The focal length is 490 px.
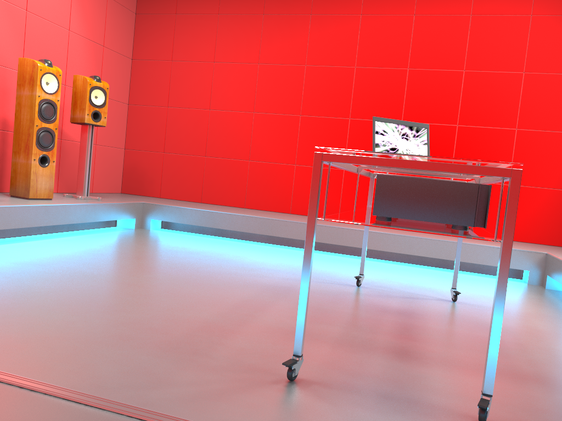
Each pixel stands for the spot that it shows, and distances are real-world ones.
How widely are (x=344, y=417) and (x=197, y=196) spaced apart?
4.20 meters

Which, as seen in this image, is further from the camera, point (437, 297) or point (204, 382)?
point (437, 297)

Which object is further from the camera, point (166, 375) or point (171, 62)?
point (171, 62)

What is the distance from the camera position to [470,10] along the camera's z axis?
4420mm

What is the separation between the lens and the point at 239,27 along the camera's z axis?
5051 millimetres

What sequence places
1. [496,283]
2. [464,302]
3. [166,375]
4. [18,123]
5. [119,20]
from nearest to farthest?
[496,283] → [166,375] → [464,302] → [18,123] → [119,20]

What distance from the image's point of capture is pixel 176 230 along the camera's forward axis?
4.66 metres

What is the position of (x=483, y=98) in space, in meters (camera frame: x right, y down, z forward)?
(1.84, -1.01, 4.41)

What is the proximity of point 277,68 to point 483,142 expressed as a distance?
2.11 meters

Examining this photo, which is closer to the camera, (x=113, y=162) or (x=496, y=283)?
(x=496, y=283)

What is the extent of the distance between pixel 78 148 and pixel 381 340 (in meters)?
3.87

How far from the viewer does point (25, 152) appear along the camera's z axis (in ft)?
11.8

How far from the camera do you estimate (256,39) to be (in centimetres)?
501

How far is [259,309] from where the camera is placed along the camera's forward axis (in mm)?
2166

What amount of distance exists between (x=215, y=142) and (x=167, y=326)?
356cm

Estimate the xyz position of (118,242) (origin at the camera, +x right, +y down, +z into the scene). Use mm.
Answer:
(-1206, 239, 3619)

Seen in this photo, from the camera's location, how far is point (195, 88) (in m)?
5.21

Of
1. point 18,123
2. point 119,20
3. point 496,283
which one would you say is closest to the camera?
point 496,283

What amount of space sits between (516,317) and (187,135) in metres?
3.78

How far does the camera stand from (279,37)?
16.2 feet

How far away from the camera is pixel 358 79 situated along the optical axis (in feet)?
15.5

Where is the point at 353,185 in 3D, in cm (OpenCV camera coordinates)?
(71, -24, 477)

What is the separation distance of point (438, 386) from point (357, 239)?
2497 millimetres
